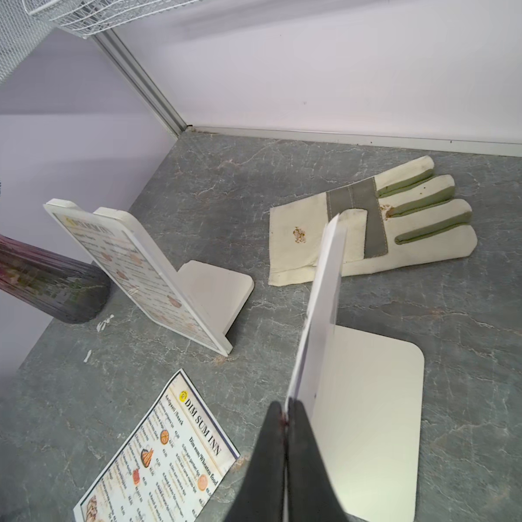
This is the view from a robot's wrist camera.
(1) Sorting detections by x ascending, would the DIM SUM INN menu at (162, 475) come before or after an object sitting exactly at the image centre?
Solution: before
(2) If someone blew on the DIM SUM INN menu from the side facing the middle of the photo, which way would it drift in the image, left or right?
Solution: left
